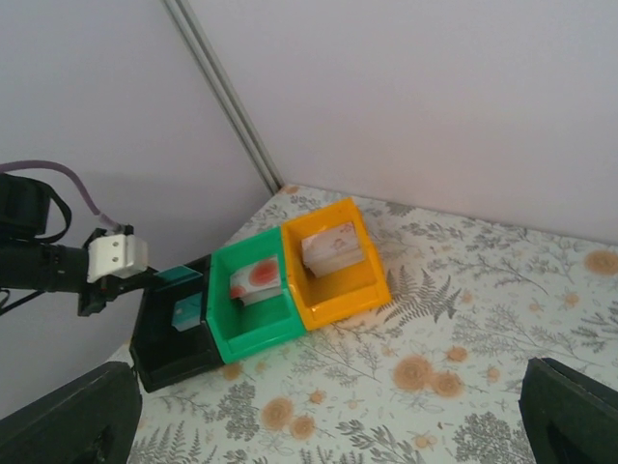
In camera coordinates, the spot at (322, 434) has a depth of 0.464m.
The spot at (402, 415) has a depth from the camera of 0.444m.
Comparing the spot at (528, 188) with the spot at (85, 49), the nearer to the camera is the spot at (528, 188).
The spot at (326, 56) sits 0.582m from the camera.
